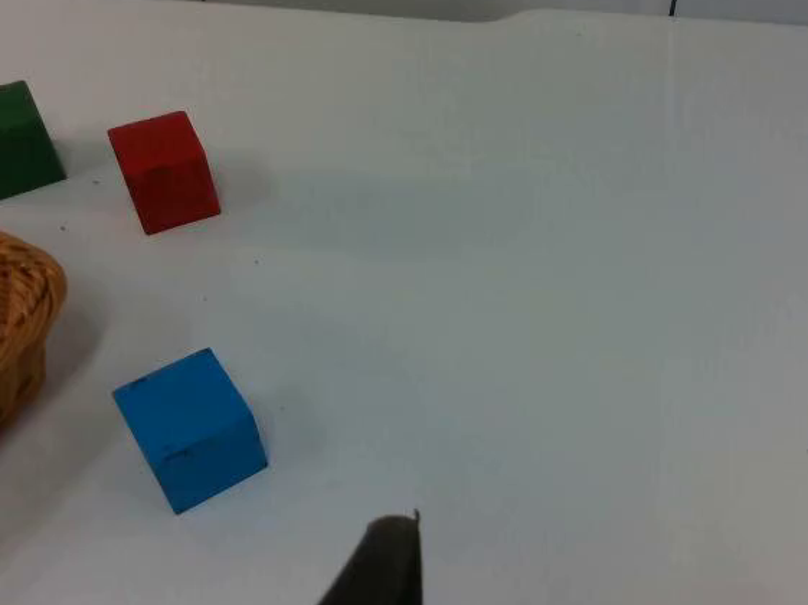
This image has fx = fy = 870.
In this image, is the red cube near (163, 170) narrower than 20 mm? True or false?
False.

which of the blue cube near (189, 427) and the red cube near (163, 170) does the camera see from farther away
Reply in plain English.
Of the pair the blue cube near (189, 427) and the red cube near (163, 170), the one farther out is the red cube.

